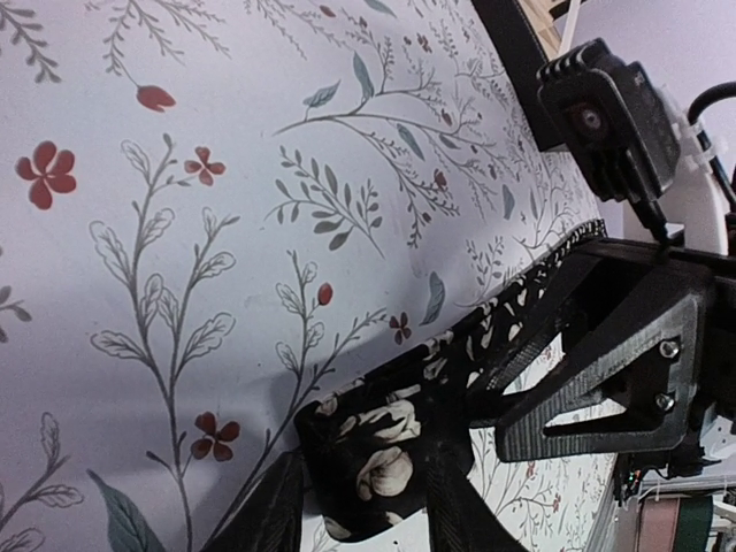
The range from the camera to point 113,434 is 7.3 centimeters.
Point 99,300 lies at a distance from point 113,434 of about 3.1 centimeters.
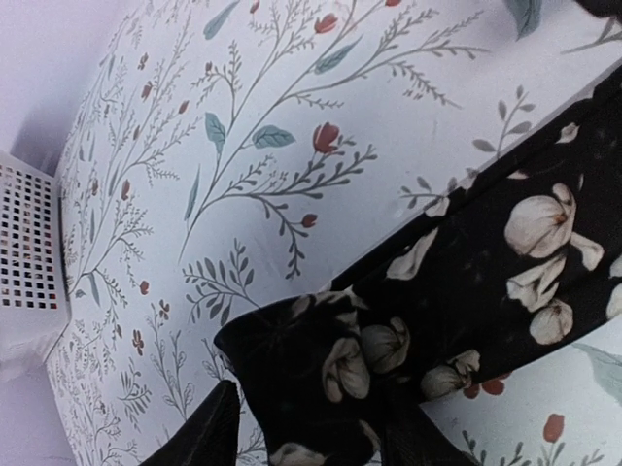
The range from the camera to point 419,174 is 9.6 centimeters.
Point 358,447 lies at a distance from point 522,203 of about 7.3 centimeters.
